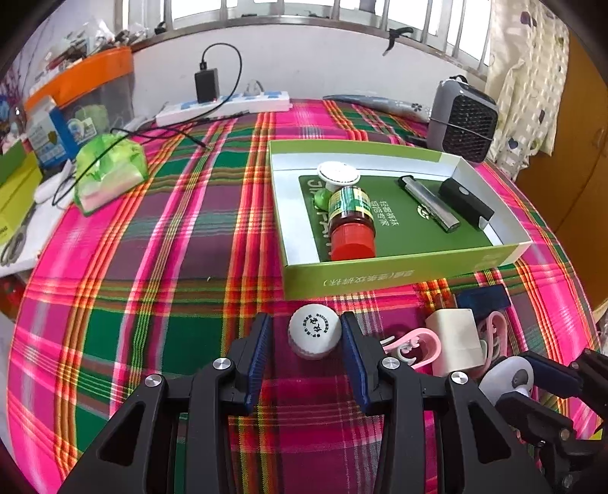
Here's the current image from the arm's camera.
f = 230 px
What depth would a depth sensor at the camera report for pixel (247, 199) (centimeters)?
19.5 centimetres.
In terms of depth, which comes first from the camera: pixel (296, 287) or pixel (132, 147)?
Pixel (296, 287).
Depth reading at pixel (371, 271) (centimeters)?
12.5 centimetres.
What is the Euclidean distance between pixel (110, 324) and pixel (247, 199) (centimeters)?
15.1 centimetres.
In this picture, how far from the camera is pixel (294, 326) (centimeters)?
11.2 centimetres.
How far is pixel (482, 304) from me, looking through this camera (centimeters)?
12.7 centimetres.
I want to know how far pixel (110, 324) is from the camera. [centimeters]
11.6 centimetres.
